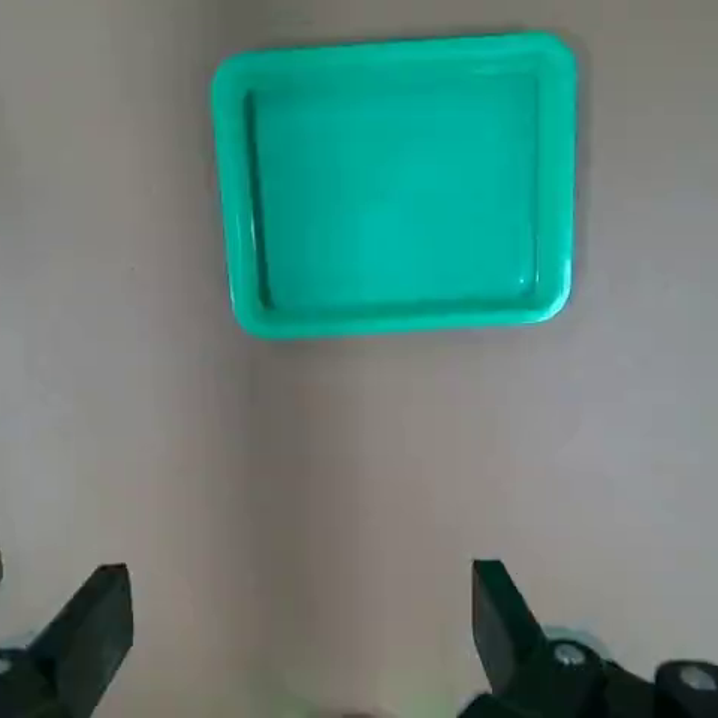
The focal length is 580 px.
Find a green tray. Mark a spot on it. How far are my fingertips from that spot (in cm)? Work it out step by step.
Where the fingertips would meet: pixel (306, 564), depth ≈ 15.6 cm
Green tray: pixel (397, 178), depth ≈ 56.9 cm
Forward = object depth - fingertip depth = 56.9 - 15.6 = 41.3 cm
Right of the fingertips ≈ 6.6 cm
Down from the fingertips ≈ -23.4 cm
Distance = sqrt(forward^2 + right^2 + down^2) = sqrt(41.3^2 + 6.6^2 + (-23.4)^2) = 47.9 cm
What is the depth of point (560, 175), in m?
0.550
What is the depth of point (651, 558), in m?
0.656
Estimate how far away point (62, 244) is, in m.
0.587
